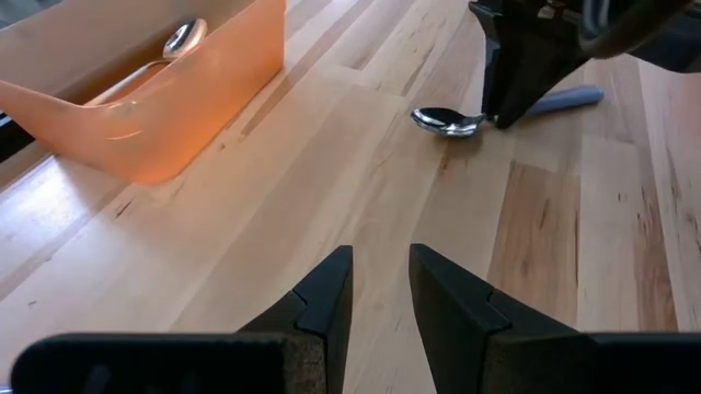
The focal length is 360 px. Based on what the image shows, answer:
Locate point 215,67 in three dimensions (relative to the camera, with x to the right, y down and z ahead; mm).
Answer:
(-90, -87, 231)

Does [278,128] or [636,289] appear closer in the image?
[636,289]

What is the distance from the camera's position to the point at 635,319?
0.17m

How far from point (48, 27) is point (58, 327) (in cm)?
20.7

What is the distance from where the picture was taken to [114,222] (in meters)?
0.21

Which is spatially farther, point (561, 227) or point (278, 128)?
point (278, 128)

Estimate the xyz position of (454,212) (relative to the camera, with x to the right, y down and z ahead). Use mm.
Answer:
(60, 8, 212)

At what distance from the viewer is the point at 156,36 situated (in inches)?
12.53

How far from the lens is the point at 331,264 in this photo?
88mm

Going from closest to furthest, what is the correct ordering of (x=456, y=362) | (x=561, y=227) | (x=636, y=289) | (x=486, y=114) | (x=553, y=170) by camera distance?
(x=456, y=362), (x=636, y=289), (x=561, y=227), (x=553, y=170), (x=486, y=114)

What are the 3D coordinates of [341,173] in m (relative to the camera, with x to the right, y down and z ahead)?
(-0.008, -0.018, 0.233)

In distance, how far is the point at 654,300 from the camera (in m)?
0.18

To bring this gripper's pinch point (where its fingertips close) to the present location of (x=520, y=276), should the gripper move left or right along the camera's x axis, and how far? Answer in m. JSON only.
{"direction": "right", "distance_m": 0.078}

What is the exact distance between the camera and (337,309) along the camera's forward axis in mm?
67

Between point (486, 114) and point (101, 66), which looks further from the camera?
point (101, 66)

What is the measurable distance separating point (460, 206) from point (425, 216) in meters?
0.02

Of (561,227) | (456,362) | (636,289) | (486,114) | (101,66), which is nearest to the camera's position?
(456,362)

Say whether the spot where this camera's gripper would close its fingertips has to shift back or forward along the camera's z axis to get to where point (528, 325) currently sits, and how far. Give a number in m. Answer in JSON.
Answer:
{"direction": "back", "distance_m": 0.050}

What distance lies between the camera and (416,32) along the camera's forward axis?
0.35 meters

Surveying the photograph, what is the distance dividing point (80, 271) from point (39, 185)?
8.4 centimetres

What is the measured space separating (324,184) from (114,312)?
0.13 m

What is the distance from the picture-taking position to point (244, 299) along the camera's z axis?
17.9 cm

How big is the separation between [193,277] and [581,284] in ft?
0.66

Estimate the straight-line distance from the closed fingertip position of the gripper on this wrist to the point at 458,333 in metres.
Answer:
0.04

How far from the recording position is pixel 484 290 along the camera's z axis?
7.4cm

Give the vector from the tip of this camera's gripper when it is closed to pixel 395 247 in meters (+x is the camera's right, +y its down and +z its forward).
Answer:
(0.014, 0.007, 0.087)

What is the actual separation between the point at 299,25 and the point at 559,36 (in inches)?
10.02
